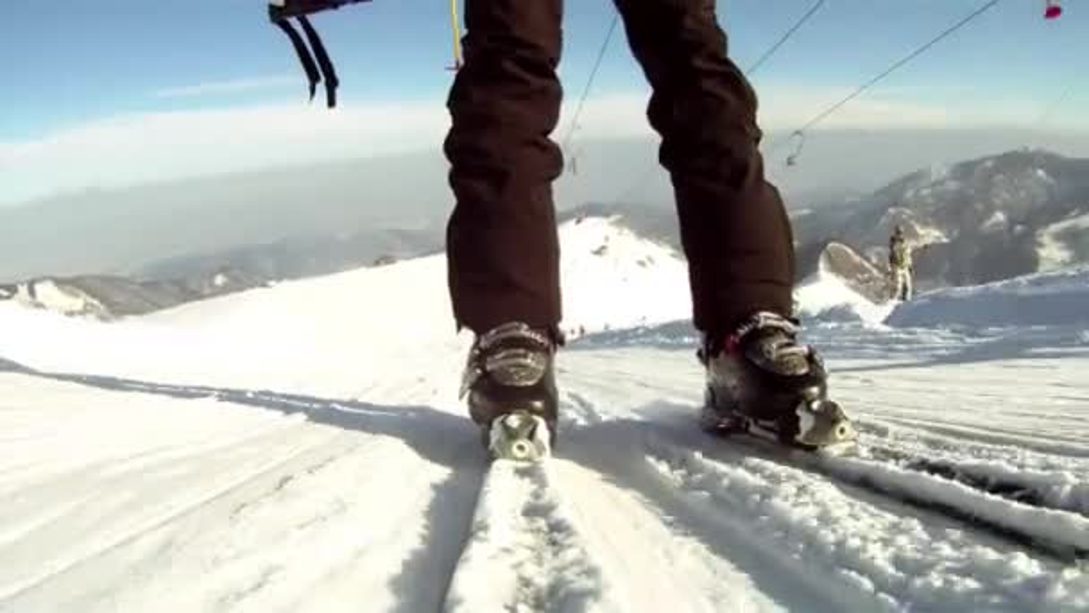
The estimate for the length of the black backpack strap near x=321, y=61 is 0.18 m.
